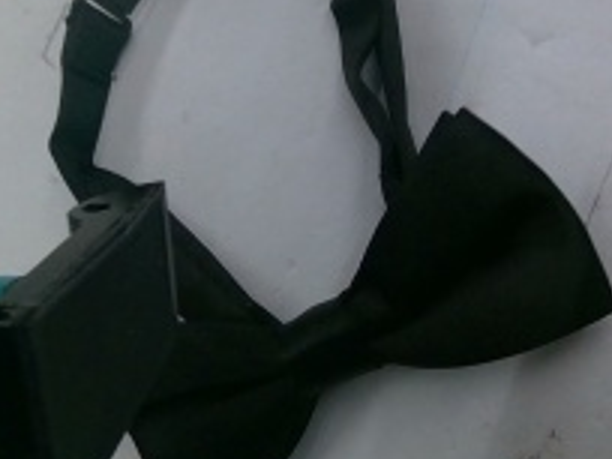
Distance from camera: which is greater, the spot at (28, 91) or the spot at (346, 148)? Use a full sentence.
=> Checking the spot at (28, 91) against the spot at (346, 148), the farther from the camera turns out to be the spot at (28, 91).
Distance from camera: which is greater, the spot at (520, 232) or the spot at (265, 121)? Use a full sentence.
=> Checking the spot at (520, 232) against the spot at (265, 121), the farther from the camera turns out to be the spot at (265, 121).
Distance from camera: which is greater, the spot at (262, 370) or the spot at (82, 193)? Use a full sentence.
=> Checking the spot at (262, 370) against the spot at (82, 193), the farther from the camera turns out to be the spot at (82, 193).
Between the spot at (82, 193) and the spot at (28, 91), how far is it? Use a full sentence.
=> The direct distance between the spot at (28, 91) and the spot at (82, 193) works out to 3.7 cm.
In this photo, does the spot at (589, 118) lie less than 6 cm from the point the shot was taken from?
=> No.
How far is it from the spot at (346, 148) over to the spot at (520, 232)? Use a full sentence.
=> The Euclidean distance from the spot at (346, 148) to the spot at (520, 232) measures 4.4 cm.
Measure the spot at (589, 118) to the spot at (265, 121), straight line. Use a full sentence.
=> The spot at (589, 118) and the spot at (265, 121) sit about 7.1 cm from each other.
